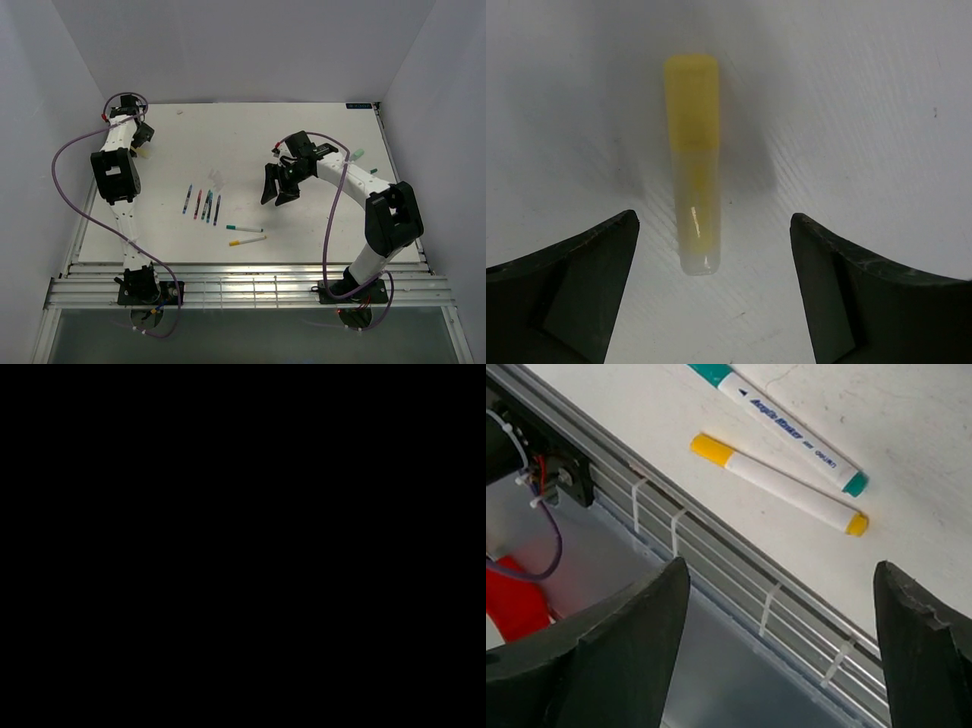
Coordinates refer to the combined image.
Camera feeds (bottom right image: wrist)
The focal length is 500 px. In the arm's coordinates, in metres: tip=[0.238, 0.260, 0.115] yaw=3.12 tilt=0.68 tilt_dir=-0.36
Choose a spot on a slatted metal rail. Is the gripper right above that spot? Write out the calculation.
Slatted metal rail: pixel (712, 552)
Spot straight below the gripper: (930, 437)
Error right in the image: about -0.163 m
Error up in the image: about -0.168 m
Image right, in the arm's axes = (cos(yaw), sin(yaw)) = (cos(3.12), sin(3.12)) = (-1.000, 0.022)
Image up, in the arm's axes = (-sin(yaw), cos(yaw)) = (-0.022, -1.000)
Move = error right * image right + error up * image up = -0.163 * (-1.000, 0.022) + (-0.168) * (-0.022, -1.000) = (0.167, 0.164) m
Target = tip + move = (0.238, 0.260) + (0.167, 0.164) = (0.405, 0.424) m
Distance to move = sqrt(0.167^2 + 0.164^2) = 0.234 m
Lined up (within 0.02 m)? 0.234 >= 0.02, so no
